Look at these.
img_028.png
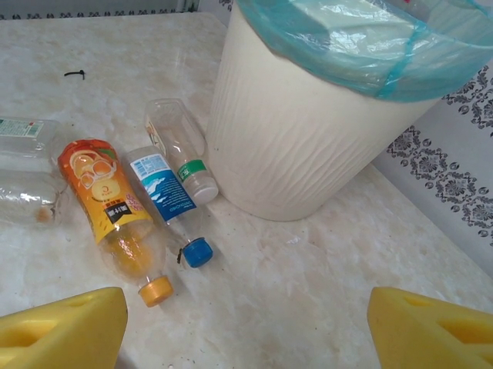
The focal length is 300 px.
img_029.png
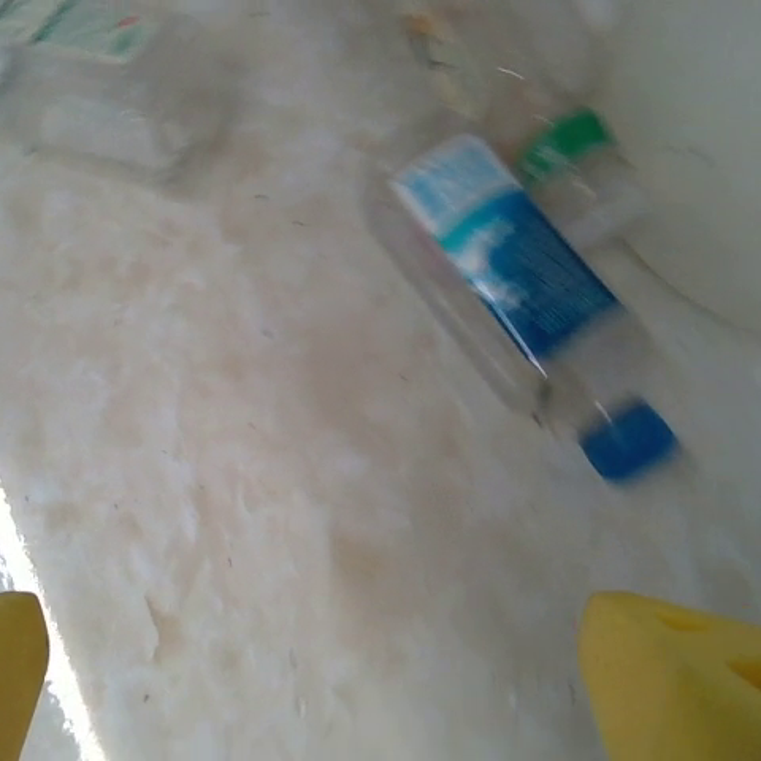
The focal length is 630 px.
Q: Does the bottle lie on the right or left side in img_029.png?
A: right
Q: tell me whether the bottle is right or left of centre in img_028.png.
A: left
